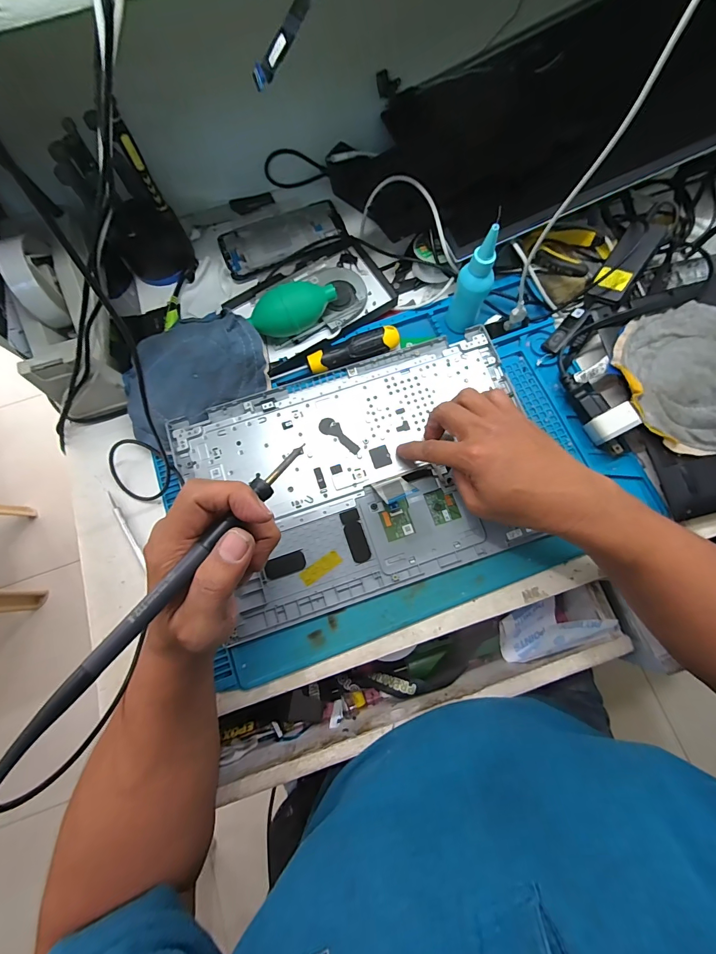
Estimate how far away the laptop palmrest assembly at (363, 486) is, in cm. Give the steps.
Edge pixels: (179, 472), (504, 371)
Physical size ≈ 35.3 cm
Size in pixels = √((504 - 179)² + (472 - 371)²) = 340 px
Focal length ≈ 370 px
Depth = focal length · physical size / size in pixels = 370 · 35.3 / 340 = 38.4 cm
